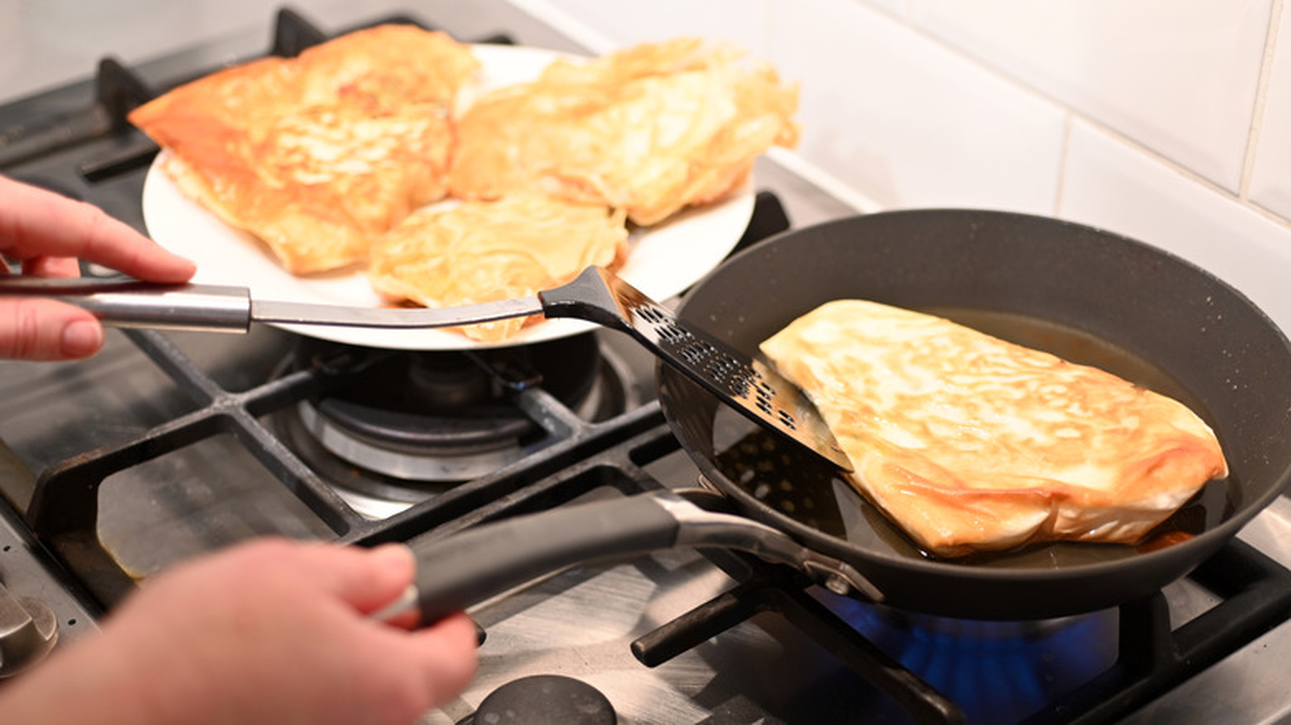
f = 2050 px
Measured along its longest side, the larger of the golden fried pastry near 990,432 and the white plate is the white plate.
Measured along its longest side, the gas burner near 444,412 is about 6.3 inches.
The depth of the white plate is 39.1 inches.
